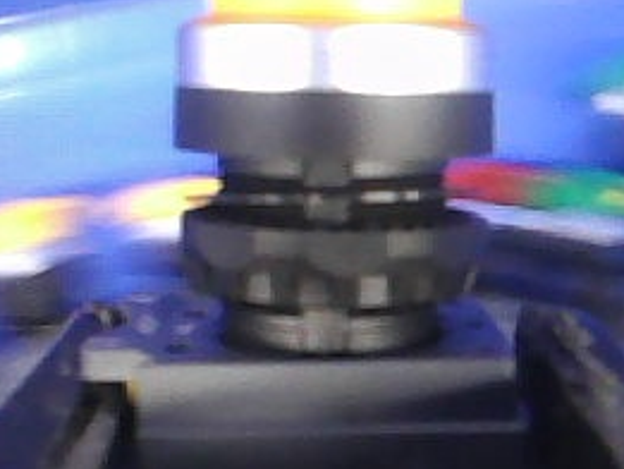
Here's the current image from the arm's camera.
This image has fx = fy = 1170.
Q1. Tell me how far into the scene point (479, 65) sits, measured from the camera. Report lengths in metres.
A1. Roughly 0.099 m

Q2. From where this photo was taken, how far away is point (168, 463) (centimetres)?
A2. Roughly 9.6 cm

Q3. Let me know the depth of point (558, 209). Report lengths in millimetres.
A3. Roughly 330 mm

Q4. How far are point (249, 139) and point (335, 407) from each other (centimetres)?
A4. Roughly 2.3 cm

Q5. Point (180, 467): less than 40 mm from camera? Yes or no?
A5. No

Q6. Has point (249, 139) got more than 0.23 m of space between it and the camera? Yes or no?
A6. No

